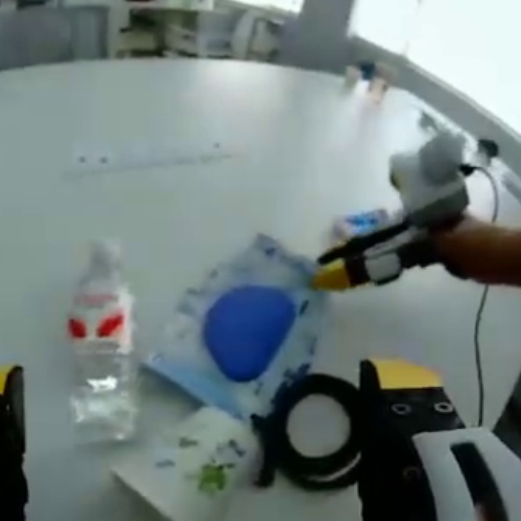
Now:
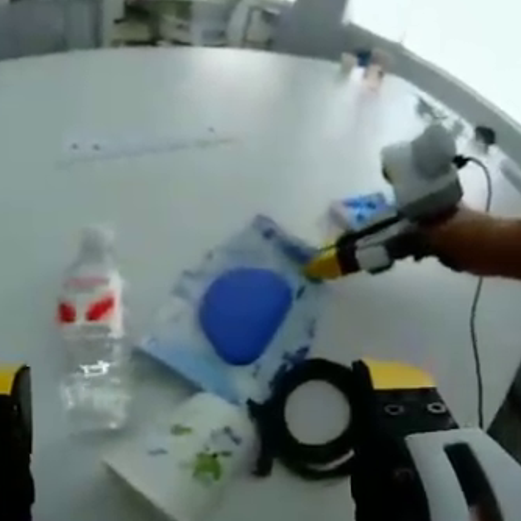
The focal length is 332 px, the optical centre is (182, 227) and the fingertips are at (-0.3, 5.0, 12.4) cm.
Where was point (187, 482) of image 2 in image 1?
[193, 492]
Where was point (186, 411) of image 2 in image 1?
[192, 424]
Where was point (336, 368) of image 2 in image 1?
[337, 383]
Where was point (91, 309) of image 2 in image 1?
[101, 325]
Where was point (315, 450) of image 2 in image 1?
[317, 462]
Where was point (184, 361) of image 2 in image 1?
[188, 377]
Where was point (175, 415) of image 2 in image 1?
[181, 429]
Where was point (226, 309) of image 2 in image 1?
[231, 326]
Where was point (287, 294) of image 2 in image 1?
[290, 310]
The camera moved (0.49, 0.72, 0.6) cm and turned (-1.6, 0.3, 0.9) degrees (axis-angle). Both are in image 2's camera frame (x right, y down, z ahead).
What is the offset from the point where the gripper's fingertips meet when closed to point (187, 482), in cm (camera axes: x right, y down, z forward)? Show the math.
Match in image 1: (193, 492)
Lens distortion: too large to triangulate
Depth by eye ≈ 14.2 cm
Right of the camera ≈ 0.3 cm
Down from the camera ≈ 14.0 cm
From the fingertips = (right, down, depth) - fingertips = (0.3, 14.0, 14.2) - (-0.3, 5.0, 12.4) = (0.6, 9.0, 1.8) cm
If I closed now, would that point be between the fingertips? no
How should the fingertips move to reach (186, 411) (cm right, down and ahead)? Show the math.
Match in image 1: (192, 424)
Lens distortion: too large to triangulate
Depth by eye ≈ 18.7 cm
Right of the camera ≈ 0.3 cm
Down from the camera ≈ 11.6 cm
From the fingertips = (right, down, depth) - fingertips = (0.3, 11.6, 18.7) - (-0.3, 5.0, 12.4) = (0.6, 6.6, 6.3) cm
If I closed now, would that point be between the fingertips? no
